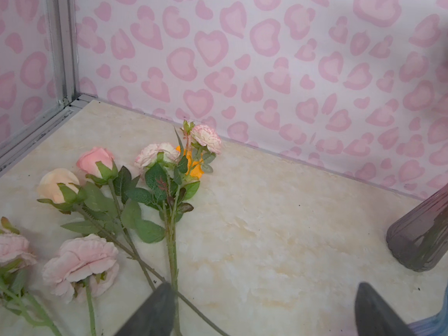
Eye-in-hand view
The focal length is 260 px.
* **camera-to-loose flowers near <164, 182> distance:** 44.1 centimetres
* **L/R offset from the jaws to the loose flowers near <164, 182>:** left by 16.2 centimetres
